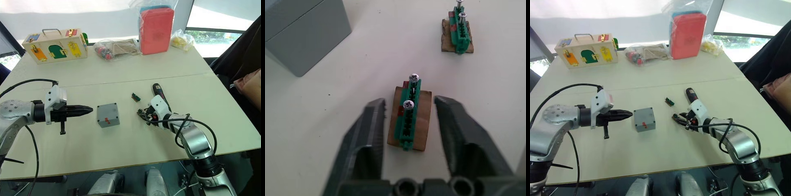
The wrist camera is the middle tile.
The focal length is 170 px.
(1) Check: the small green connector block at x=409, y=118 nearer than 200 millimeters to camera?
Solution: Yes.
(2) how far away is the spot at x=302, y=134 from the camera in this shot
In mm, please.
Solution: 116 millimeters.
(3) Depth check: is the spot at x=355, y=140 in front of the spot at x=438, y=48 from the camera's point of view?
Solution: Yes.
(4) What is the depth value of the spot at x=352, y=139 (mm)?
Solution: Roughly 68 millimeters from the viewpoint.
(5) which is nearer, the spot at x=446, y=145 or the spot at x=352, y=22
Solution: Closer: the spot at x=446, y=145
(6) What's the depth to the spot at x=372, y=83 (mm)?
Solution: The depth is 132 millimeters.
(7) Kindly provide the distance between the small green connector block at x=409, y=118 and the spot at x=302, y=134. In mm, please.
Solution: Best guess: 75 millimeters.
